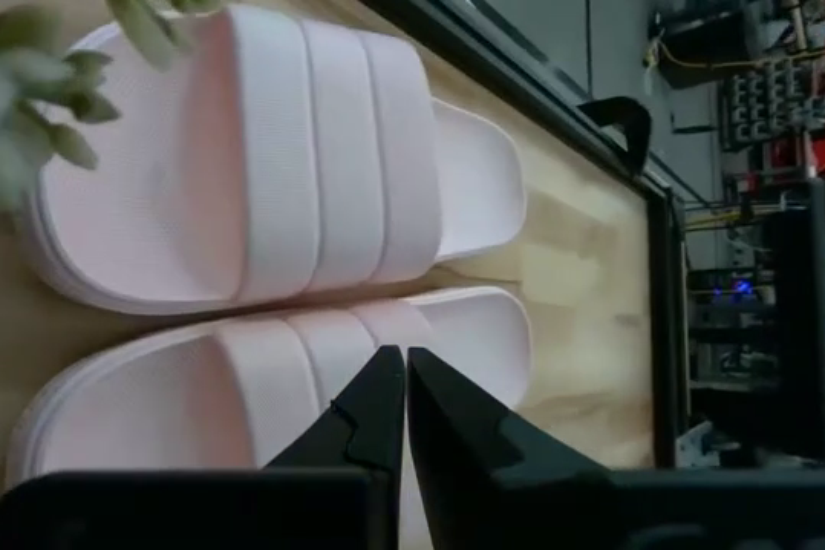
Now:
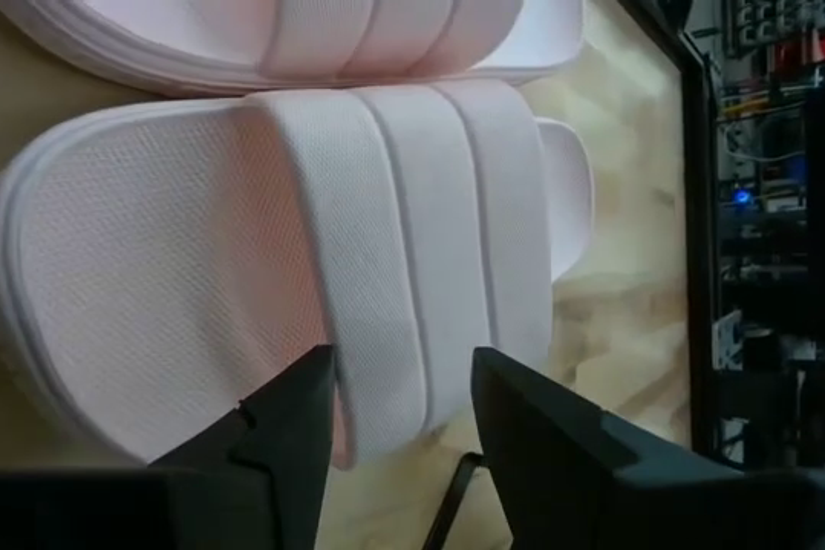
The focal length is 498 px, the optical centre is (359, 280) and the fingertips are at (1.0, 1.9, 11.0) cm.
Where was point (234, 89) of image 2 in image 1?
[212, 311]
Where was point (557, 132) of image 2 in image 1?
[497, 299]
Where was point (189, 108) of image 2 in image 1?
[173, 339]
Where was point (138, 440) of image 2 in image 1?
out of view
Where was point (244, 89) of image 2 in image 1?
[219, 310]
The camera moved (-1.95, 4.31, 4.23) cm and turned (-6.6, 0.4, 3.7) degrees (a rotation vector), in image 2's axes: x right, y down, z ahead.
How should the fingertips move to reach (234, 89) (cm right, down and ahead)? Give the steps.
In image 1: (212, 311)
Lens distortion: small
Corrected for the turn = (212, 311) rotated by (6.6, -0.4, -3.7) degrees = (209, 263)
Shift in y = 263 - 89 = 174 px
Pixels from centre = 263 - 280 = -17 px
Depth = (focal length * move down - pixels from centre * move ahead) / shift = (498 * 4.31 - (-17) * 4.23) / 174 = (2146.38 - (-71.91)) / 174 = 2218.29 / 174 = 12.7 cm
Right of the camera = (x - centre x) * depth / focal length = (234 - 359) * 12.7 / 498 = -3.2 cm
Down from the camera = (y - centre y) * depth / focal length = (89 - 280) * 12.7 / 498 = -4.9 cm
Offset = (right, down, depth) - fingertips = (-3.2, -4.9, 12.7) - (1.0, 1.9, 11.0) = (-4.2, -6.8, 1.7) cm
If I closed now, would that point be between the fingertips? no
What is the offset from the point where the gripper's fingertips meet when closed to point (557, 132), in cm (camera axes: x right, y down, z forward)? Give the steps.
In image 1: (497, 299)
Lens distortion: small
Corrected for the turn = (497, 299) rotated by (6.6, -0.4, -3.7) degrees = (493, 233)
Shift in y = 233 - 132 = 101 px
Pixels from centre = 233 - 280 = -47 px
Depth = (focal length * move down - pixels from centre * move ahead) / shift = (498 * 4.31 - (-47) * 4.23) / 101 = (2146.38 - (-198.81)) / 101 = 2345.19 / 101 = 23.2 cm
Right of the camera ~ 9.4 cm
Down from the camera ~ -7.0 cm
Offset = (right, down, depth) - fingertips = (9.4, -7.0, 23.2) - (1.0, 1.9, 11.0) = (8.4, -8.9, 12.2) cm
If I closed now, would that point be between the fingertips? no
